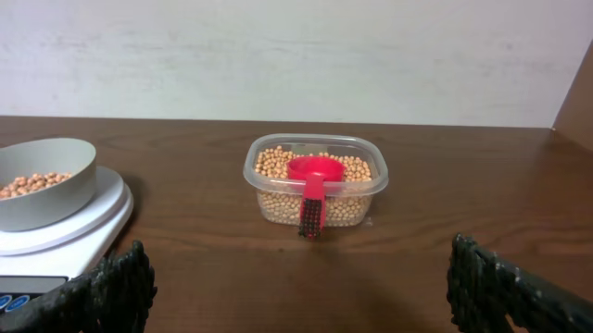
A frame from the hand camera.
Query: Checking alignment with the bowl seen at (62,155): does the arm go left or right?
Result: Left.
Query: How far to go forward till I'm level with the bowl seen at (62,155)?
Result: 24.4 centimetres.
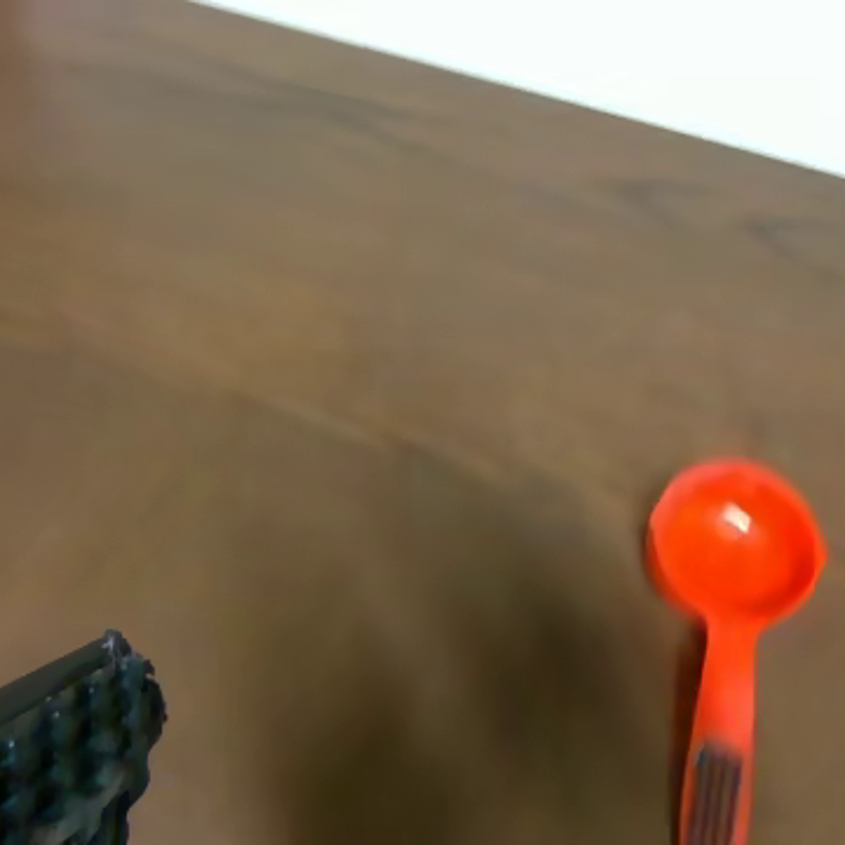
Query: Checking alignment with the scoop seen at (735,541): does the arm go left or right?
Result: Right.
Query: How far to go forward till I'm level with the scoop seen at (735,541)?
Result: 18.1 centimetres.
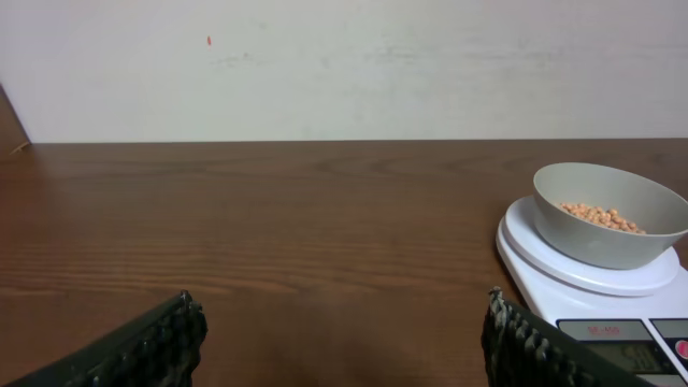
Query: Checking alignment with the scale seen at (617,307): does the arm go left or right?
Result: Right.
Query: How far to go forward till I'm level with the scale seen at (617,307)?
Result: 13.4 centimetres.
